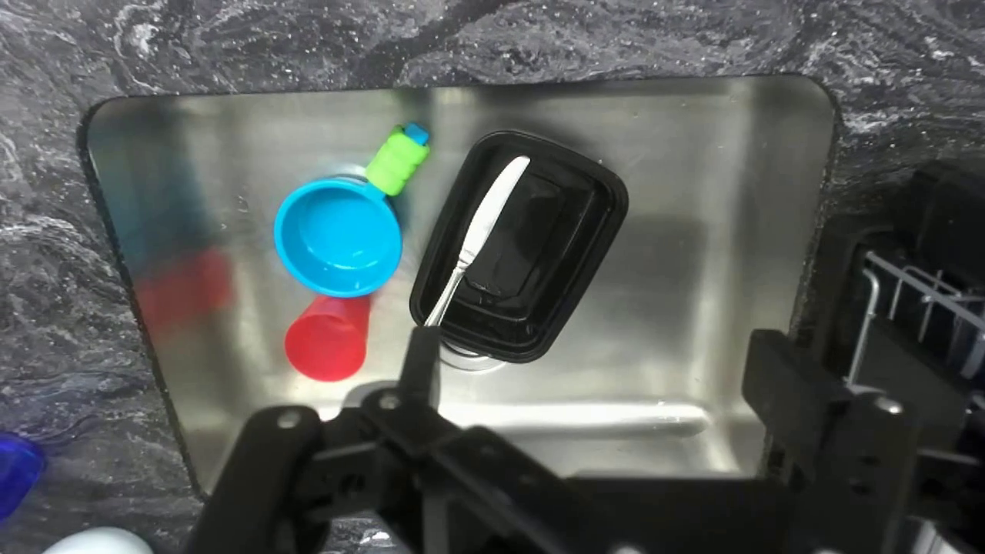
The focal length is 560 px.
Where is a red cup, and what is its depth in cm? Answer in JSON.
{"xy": [327, 338], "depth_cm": 55.4}
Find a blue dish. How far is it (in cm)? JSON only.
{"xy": [338, 235], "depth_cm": 56.0}
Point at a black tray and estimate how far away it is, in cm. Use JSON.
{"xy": [532, 254], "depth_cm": 57.8}
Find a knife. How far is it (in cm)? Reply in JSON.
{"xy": [485, 222], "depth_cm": 55.1}
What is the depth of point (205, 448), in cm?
56.0
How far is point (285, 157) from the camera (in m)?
0.528
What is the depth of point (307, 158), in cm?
52.9
